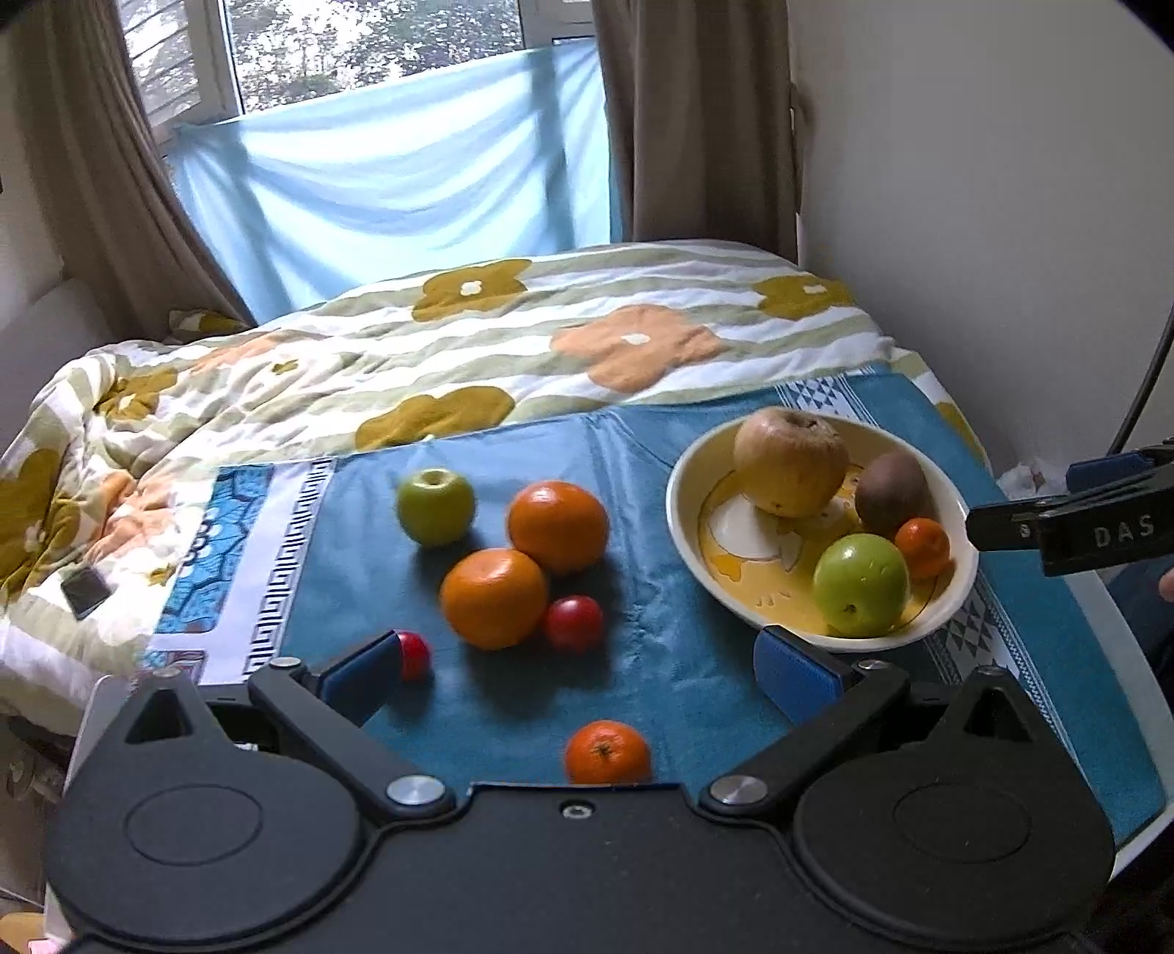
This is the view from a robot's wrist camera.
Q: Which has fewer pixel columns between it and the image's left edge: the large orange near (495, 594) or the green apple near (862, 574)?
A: the large orange
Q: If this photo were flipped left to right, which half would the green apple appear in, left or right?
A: left
